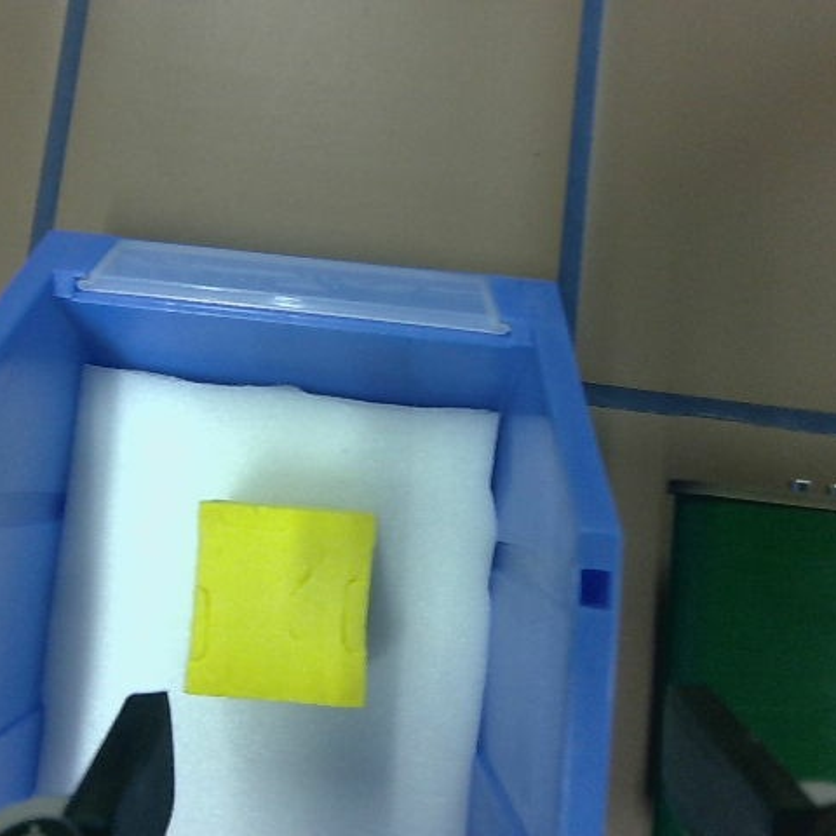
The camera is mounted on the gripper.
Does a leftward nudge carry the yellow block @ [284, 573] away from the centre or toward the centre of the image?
away from the centre
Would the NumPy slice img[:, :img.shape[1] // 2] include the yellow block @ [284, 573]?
yes
